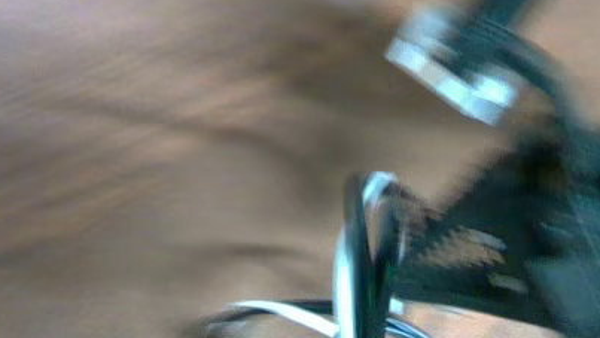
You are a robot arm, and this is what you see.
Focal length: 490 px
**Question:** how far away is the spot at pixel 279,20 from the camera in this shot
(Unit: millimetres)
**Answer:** Approximately 413 mm

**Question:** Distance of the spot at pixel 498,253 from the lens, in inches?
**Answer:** Approximately 7.1 in

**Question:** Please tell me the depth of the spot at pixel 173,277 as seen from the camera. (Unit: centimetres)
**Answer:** Approximately 30.9 cm

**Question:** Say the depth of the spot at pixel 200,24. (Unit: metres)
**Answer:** Approximately 0.392 m

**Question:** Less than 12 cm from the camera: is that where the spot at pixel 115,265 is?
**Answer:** No

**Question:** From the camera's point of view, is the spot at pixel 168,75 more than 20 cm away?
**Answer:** Yes

